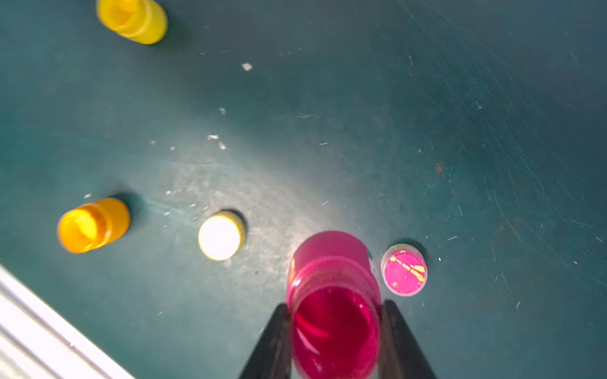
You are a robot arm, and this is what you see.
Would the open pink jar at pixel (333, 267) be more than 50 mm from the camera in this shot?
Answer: Yes
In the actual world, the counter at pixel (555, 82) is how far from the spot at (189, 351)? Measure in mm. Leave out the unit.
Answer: 353
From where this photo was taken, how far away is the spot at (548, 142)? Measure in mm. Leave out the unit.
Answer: 212
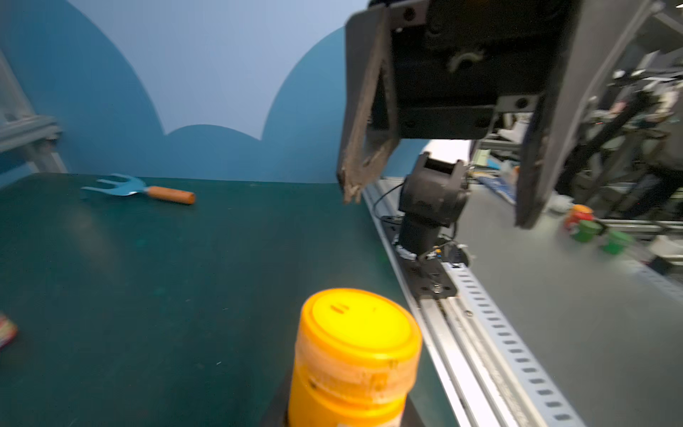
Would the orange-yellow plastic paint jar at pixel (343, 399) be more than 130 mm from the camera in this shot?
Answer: No
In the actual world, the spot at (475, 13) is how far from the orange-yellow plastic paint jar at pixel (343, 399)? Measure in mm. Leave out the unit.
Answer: 152
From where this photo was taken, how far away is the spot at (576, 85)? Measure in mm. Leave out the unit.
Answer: 85
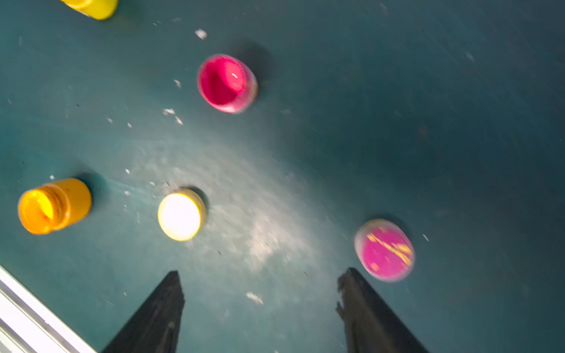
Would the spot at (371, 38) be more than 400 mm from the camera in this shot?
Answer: No
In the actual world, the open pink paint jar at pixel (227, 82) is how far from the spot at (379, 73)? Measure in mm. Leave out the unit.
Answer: 102
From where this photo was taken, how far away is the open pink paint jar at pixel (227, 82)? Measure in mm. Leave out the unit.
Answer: 161
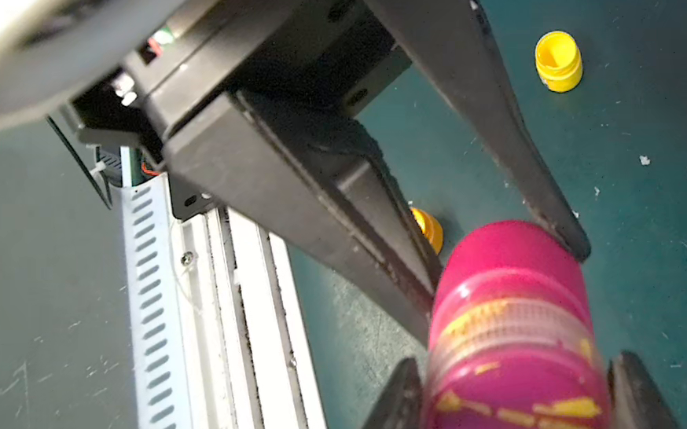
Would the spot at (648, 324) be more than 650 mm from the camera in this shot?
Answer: No
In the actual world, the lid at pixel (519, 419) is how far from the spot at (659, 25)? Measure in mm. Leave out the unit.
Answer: 359
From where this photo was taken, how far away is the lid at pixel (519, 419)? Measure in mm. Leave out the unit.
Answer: 87
